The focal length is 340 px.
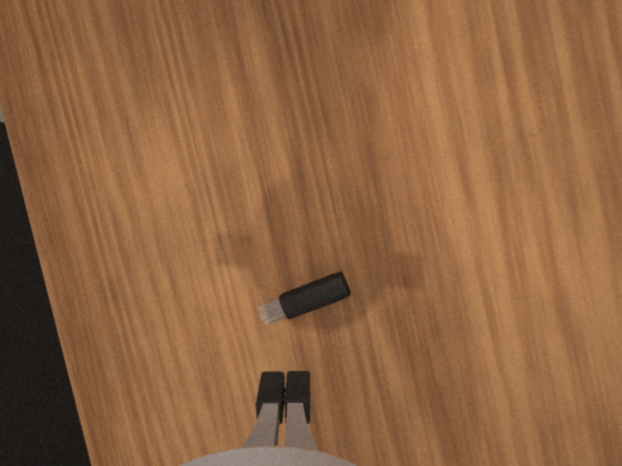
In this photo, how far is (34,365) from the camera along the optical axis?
1.721 feet

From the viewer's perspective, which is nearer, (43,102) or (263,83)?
(263,83)

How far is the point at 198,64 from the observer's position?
21.0cm

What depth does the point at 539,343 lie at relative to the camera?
18.1 cm

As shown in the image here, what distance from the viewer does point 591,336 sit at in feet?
0.577

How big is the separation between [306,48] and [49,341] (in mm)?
623

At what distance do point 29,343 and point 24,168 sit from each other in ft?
1.384

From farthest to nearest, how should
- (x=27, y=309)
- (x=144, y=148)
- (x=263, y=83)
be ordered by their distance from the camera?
(x=27, y=309), (x=144, y=148), (x=263, y=83)

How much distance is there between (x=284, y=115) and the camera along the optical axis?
0.201 metres

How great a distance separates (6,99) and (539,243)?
14.12 inches

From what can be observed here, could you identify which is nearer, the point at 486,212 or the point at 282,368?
the point at 486,212

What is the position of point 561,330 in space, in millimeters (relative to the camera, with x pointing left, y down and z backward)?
(-132, 51, -179)

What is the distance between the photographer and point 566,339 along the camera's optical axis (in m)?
0.178

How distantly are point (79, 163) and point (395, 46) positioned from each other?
218 mm

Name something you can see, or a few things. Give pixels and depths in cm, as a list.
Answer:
- plug (306, 298): 19.4 cm

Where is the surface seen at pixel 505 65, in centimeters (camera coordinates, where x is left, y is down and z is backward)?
(-10.0, -8.6, -17.4)

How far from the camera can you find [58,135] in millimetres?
236

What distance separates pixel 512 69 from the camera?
0.174 m
